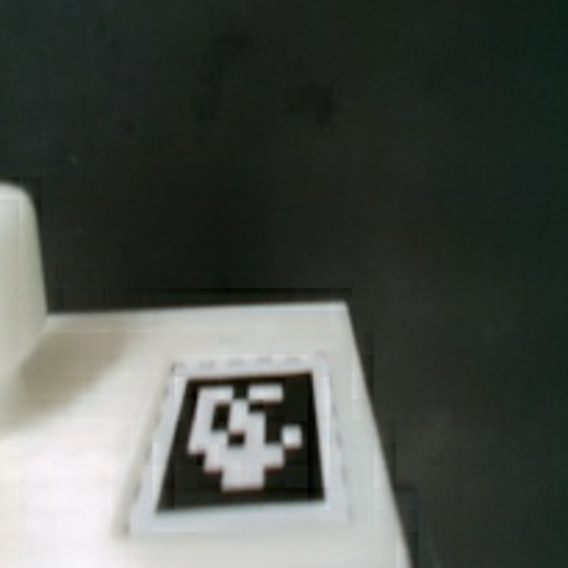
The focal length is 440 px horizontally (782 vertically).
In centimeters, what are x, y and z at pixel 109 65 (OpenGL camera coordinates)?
(-5.1, 3.6, -12.9)

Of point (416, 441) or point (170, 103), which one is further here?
point (416, 441)

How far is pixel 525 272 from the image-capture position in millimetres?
144

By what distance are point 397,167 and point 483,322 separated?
0.141ft

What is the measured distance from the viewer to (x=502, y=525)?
0.525 feet

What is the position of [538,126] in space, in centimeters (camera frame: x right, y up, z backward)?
(8.0, 2.8, -13.6)

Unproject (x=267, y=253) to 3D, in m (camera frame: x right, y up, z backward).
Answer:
(-0.005, 0.005, -0.140)

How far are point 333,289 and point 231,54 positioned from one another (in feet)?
0.171

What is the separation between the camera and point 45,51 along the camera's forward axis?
0.417ft

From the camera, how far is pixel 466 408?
15.1 centimetres

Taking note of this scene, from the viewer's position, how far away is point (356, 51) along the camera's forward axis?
0.131 metres

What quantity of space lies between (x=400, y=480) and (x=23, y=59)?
14.1cm

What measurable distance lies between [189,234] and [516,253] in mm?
106

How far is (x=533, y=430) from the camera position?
0.505 ft

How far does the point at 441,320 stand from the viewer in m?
0.146

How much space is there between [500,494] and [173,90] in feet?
0.448

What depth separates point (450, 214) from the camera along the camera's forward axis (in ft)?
0.459

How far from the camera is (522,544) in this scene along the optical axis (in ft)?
0.530

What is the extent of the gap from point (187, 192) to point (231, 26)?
3.1 cm

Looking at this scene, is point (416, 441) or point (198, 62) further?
point (416, 441)
